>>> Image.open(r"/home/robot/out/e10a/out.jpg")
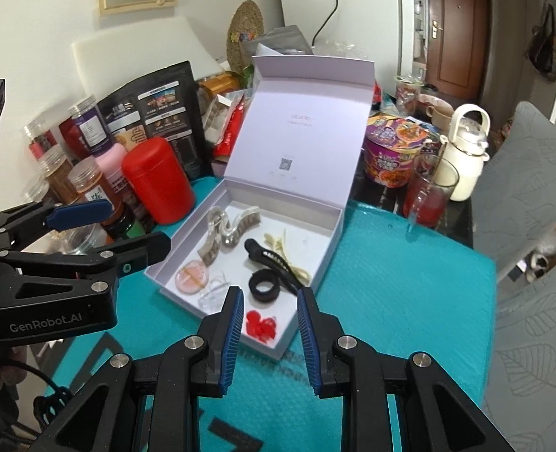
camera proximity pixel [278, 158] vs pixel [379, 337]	Pixel [379, 337]
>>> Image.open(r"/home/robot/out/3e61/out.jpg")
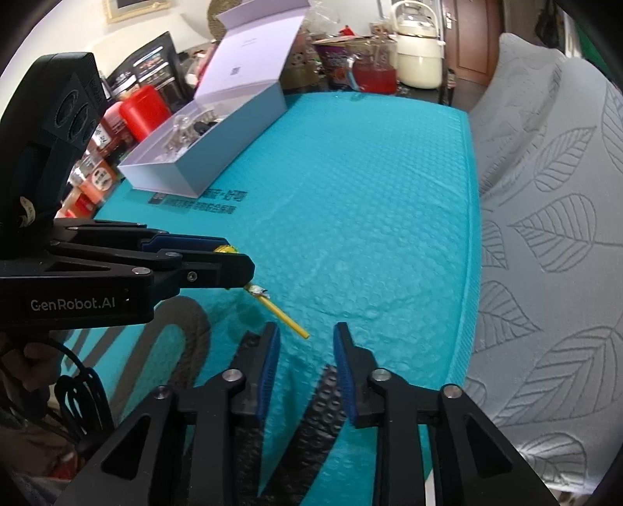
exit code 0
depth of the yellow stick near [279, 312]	0.134 m
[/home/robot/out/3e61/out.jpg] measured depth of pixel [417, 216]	0.175 m
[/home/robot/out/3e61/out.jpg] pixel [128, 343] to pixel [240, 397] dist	0.190 m
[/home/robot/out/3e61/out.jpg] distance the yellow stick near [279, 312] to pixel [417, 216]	0.130 m
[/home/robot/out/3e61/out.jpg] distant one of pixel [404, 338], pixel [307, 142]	Pixel [307, 142]
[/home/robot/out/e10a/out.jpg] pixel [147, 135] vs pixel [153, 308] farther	Pixel [147, 135]
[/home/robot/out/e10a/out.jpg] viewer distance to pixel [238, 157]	0.439 m
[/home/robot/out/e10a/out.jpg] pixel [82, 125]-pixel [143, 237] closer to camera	Pixel [143, 237]
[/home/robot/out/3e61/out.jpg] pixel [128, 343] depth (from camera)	0.177 m
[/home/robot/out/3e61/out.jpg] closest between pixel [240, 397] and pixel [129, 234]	Pixel [240, 397]
